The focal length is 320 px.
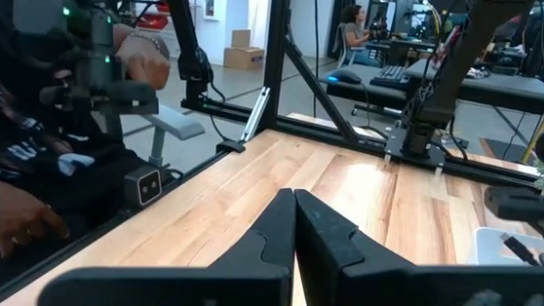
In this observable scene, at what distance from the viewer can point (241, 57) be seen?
15.532ft

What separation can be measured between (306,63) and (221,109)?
269 millimetres

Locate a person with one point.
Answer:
[16, 134]

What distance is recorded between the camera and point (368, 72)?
1.310 metres

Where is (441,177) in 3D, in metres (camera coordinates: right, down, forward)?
(0.357, 0.052, 0.671)

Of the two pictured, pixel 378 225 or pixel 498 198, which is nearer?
pixel 498 198

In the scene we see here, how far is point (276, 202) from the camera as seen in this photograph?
3.66 inches

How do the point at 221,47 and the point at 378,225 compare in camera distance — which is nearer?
the point at 378,225

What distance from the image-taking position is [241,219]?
1.515 ft

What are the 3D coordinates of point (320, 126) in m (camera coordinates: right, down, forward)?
(0.124, -0.070, 0.820)

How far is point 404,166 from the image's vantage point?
0.700 meters

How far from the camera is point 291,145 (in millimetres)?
737

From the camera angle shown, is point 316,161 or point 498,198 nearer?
point 498,198

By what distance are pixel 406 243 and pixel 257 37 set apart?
195.16 inches

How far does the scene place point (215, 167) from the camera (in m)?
0.599

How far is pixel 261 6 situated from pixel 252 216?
4.932m

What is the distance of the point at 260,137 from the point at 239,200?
272 mm

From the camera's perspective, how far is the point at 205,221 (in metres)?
0.447
